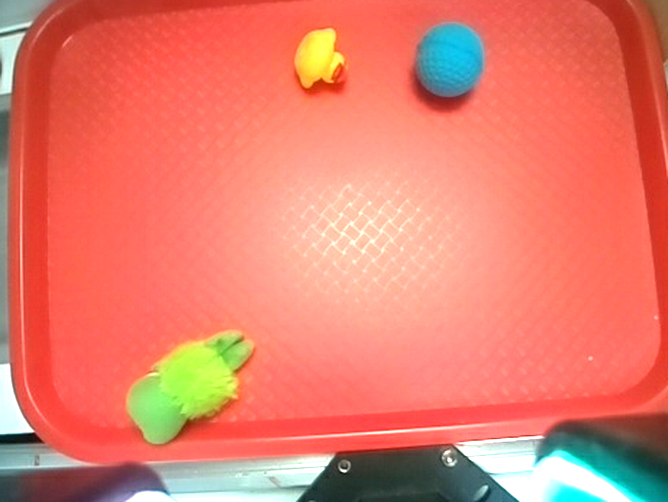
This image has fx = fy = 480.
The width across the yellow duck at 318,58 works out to 2.8 cm.
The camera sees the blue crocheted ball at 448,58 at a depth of 26.6 cm.
